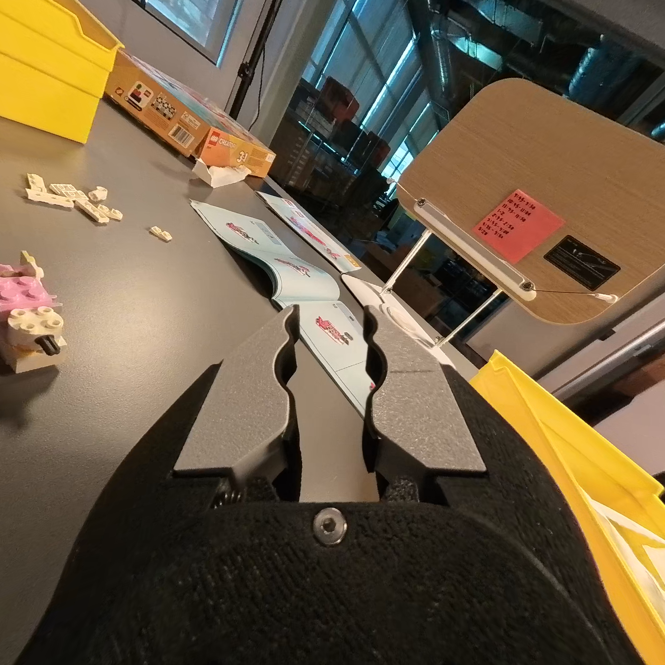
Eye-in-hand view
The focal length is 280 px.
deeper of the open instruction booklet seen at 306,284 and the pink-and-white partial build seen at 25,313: The open instruction booklet.
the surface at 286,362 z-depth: 103 millimetres.
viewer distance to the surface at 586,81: 2899 millimetres.
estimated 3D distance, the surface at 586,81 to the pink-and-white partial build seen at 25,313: 4703 millimetres.
